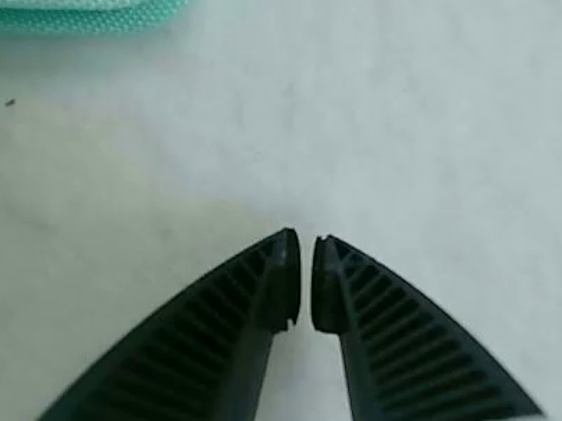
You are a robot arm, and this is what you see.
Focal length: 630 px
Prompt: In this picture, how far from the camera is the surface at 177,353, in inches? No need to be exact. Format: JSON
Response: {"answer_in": 4}

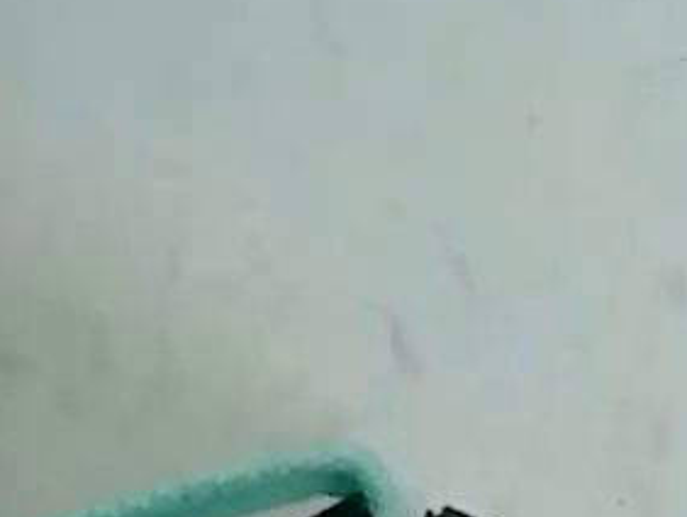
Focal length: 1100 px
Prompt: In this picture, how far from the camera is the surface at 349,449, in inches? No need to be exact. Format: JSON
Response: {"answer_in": 12}

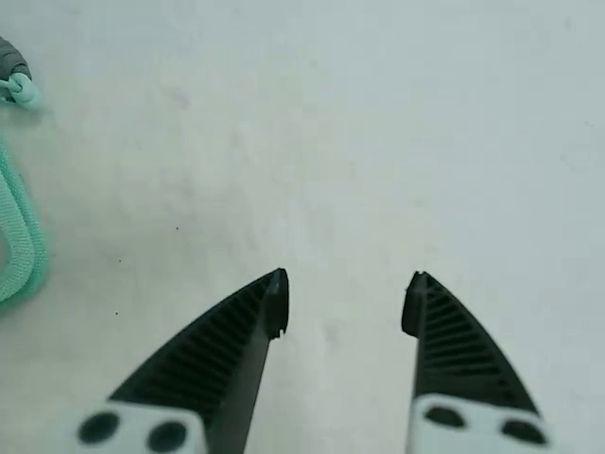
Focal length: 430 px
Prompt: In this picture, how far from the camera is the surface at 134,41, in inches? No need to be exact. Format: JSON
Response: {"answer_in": 9}

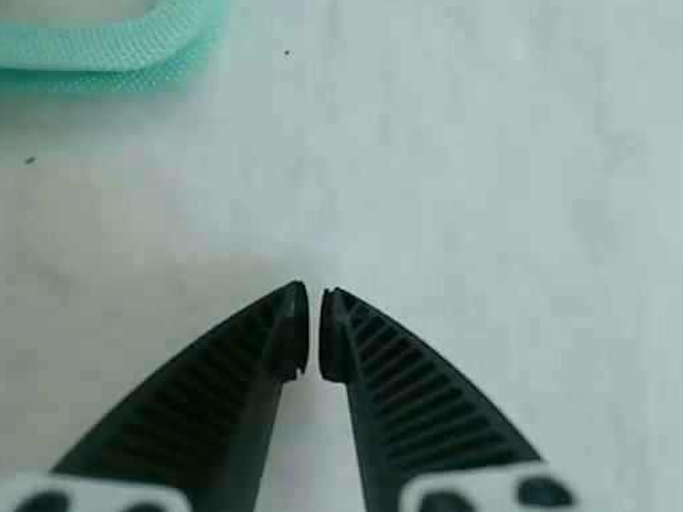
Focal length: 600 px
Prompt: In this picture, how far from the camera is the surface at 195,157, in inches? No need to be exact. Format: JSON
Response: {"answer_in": 6}

